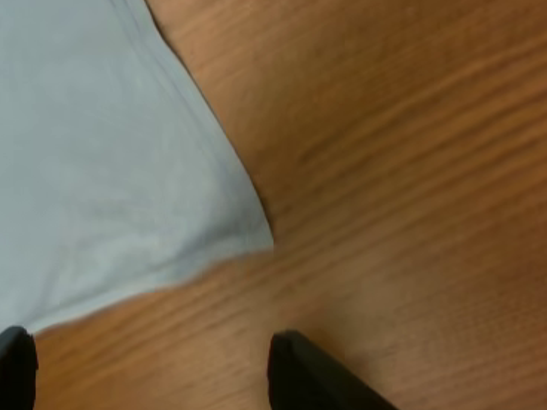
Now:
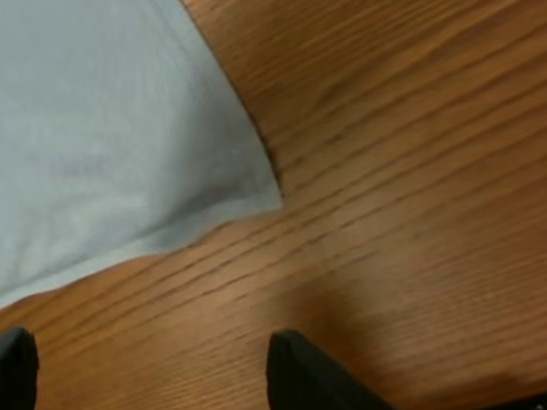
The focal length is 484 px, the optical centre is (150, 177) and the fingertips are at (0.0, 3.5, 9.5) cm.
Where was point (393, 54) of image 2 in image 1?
[360, 121]
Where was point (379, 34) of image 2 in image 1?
[348, 105]
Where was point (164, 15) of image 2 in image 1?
[177, 88]
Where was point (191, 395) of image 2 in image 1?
out of view
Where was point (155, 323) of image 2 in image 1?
[162, 356]
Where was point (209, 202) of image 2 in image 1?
[211, 240]
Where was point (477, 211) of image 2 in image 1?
[440, 255]
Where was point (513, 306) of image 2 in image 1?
[484, 345]
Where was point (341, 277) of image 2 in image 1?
[327, 314]
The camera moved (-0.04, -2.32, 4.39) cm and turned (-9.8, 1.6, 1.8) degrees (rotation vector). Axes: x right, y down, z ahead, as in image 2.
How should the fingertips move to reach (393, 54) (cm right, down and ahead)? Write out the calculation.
Match in image 1: (360, 121)
Lens distortion: small
With the camera's turn undone = (360, 121) rotated by (9.8, -1.6, -1.8) degrees = (348, 29)
Parallax in x = 348 - 393 = -45 px
Pixels from centre = 348 - 150 = 198 px
Depth = (focal length * move right - pixels from centre * move ahead) / parallax = (484 * (-0.04) - 198 * 4.39) / (-45) = (-19.36 - 869.22) / (-45) = -888.58 / (-45) = 19.7 cm
Right of the camera = (x - centre x) * depth / focal length = (393 - 150) * 19.7 / 484 = 9.9 cm
Down from the camera = (y - centre y) * depth / focal length = (54 - 177) * 19.7 / 484 = -5.0 cm
From the fingertips = (right, down, depth) - fingertips = (9.9, -5.0, 19.7) - (0.0, 3.5, 9.5) = (9.9, -8.5, 10.2) cm
Between the fingers? no
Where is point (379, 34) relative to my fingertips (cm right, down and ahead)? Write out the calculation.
Match in image 1: (348, 105)
Lens distortion: small
With the camera's turn undone = (348, 105) rotated by (9.8, -1.6, -1.8) degrees = (337, 12)
Parallax in x = 337 - 379 = -42 px
Pixels from centre = 337 - 150 = 187 px
Depth = (focal length * move right - pixels from centre * move ahead) / parallax = (484 * (-0.04) - 187 * 4.39) / (-42) = (-19.36 - 820.93) / (-42) = -840.29 / (-42) = 20.0 cm
Right of the camera ~ 9.6 cm
Down from the camera ~ -6.0 cm
From the fingertips = (right, down, depth) - fingertips = (9.6, -6.0, 20.0) - (0.0, 3.5, 9.5) = (9.6, -9.5, 10.5) cm
Between the fingers? no
